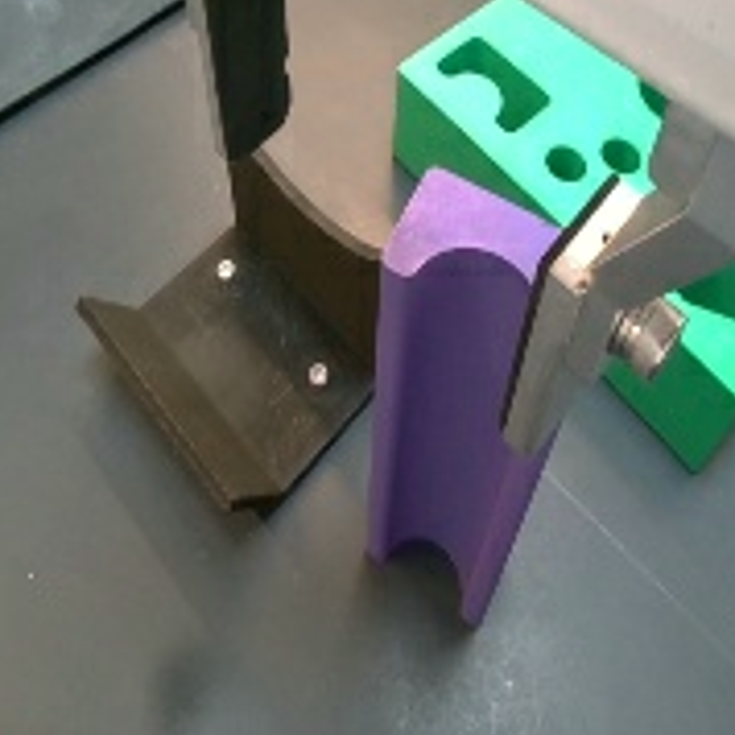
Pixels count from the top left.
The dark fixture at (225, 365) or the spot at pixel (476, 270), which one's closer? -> the spot at pixel (476, 270)
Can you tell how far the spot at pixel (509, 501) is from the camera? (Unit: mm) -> 215 mm
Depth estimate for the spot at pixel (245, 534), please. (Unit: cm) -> 30.4 cm
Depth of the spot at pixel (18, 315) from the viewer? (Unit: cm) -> 35.5 cm
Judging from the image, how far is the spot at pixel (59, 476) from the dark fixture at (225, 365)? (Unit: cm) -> 9.1 cm
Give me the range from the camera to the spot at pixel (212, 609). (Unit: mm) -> 288 mm
